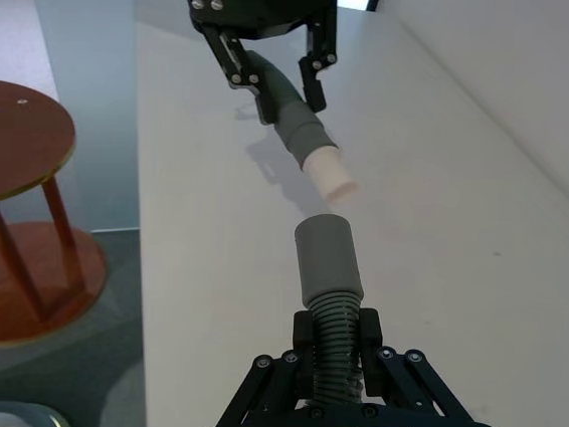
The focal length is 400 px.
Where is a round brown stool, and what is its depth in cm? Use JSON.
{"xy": [51, 268], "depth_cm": 101.4}
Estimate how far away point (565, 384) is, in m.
0.282
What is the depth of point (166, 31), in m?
0.489
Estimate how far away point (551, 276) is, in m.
0.356
